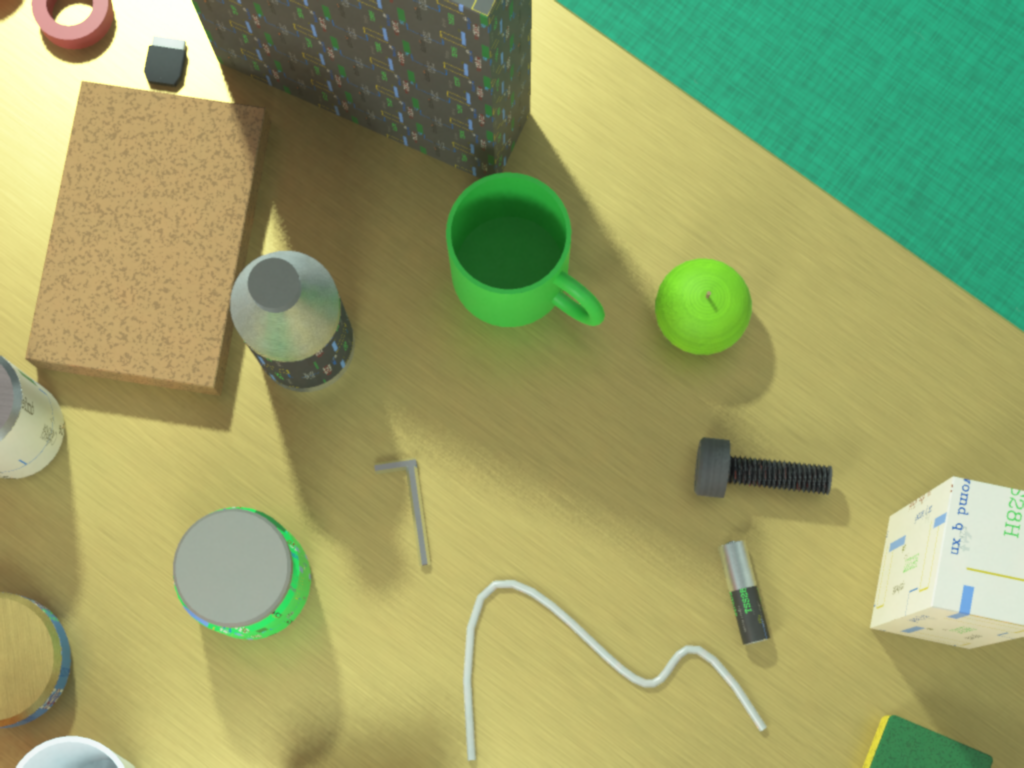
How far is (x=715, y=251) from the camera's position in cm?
134.1

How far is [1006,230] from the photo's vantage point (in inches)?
77.44

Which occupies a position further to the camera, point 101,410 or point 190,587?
point 101,410

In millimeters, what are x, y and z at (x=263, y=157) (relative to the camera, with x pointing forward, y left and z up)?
(1348, 167, 152)

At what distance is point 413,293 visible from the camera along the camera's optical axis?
1337mm

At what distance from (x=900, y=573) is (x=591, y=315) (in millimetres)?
249

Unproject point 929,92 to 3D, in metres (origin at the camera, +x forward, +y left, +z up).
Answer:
(1.993, -0.415, 0.290)

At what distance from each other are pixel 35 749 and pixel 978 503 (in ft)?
1.852

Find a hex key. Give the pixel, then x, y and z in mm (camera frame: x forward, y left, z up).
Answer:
[414,501], at (1306, 64, -77)

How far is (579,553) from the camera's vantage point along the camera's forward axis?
4.283ft

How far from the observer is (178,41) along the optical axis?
1362 mm

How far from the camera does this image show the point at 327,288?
1.203 m

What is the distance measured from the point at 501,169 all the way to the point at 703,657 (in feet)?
1.146

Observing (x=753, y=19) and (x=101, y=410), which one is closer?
(x=101, y=410)

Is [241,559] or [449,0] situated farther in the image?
[241,559]

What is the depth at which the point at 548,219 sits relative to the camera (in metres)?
1.308

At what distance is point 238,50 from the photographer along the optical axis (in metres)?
1.314

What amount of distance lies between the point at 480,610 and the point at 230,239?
29.2 cm
